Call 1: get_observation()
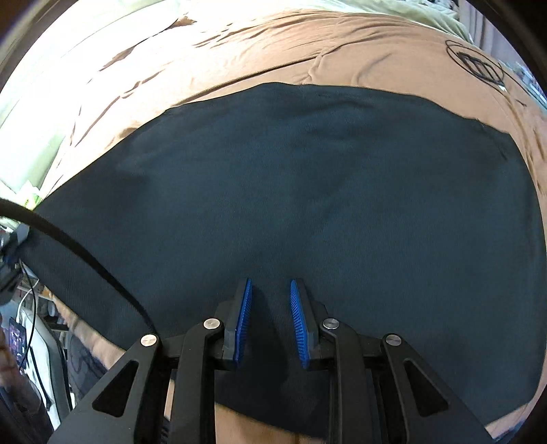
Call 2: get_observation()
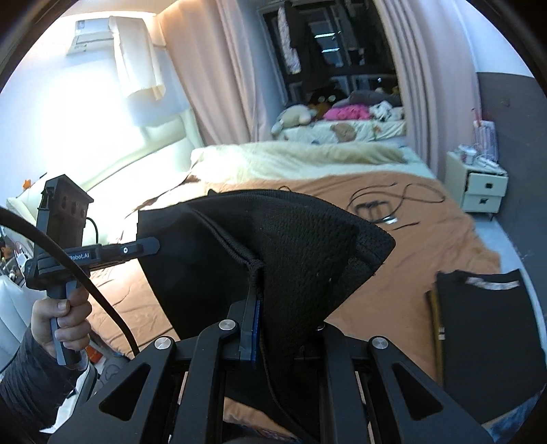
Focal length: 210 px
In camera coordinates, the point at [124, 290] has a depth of 74.3 centimeters.
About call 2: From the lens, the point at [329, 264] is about 7.7 centimeters away.
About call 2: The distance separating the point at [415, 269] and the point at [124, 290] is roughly 108.4 centimeters.
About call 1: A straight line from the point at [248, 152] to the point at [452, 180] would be 19.5 centimeters long.
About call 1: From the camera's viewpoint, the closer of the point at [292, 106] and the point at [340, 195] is the point at [340, 195].
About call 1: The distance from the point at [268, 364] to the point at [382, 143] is 20.1 centimeters.
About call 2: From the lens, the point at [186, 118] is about 184.9 centimeters away.
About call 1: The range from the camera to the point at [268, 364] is 11.4 centimeters.
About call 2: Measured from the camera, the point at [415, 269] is 51.6 centimeters away.
